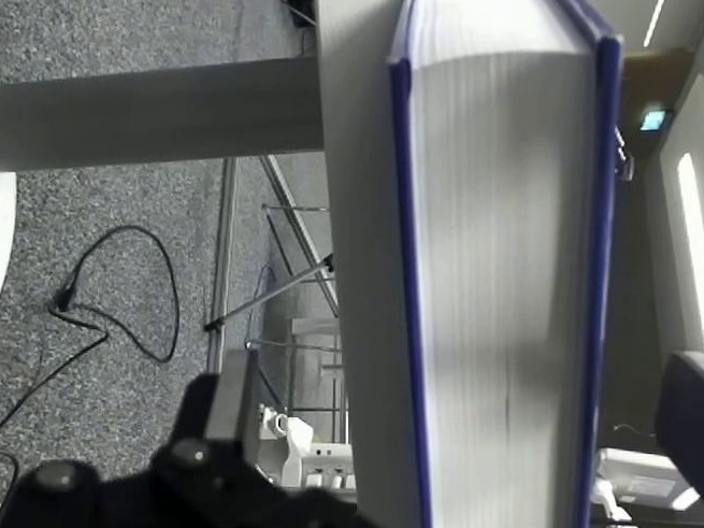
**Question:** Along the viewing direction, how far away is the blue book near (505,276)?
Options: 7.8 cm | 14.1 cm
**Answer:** 14.1 cm

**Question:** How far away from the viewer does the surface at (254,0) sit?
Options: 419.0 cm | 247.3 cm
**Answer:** 247.3 cm

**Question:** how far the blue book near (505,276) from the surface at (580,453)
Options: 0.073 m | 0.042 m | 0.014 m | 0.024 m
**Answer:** 0.042 m

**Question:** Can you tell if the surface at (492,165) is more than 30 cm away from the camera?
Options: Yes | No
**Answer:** No

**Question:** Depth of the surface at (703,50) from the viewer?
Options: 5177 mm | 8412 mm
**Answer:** 5177 mm

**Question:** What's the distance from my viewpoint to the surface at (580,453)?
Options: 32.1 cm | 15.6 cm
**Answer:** 15.6 cm

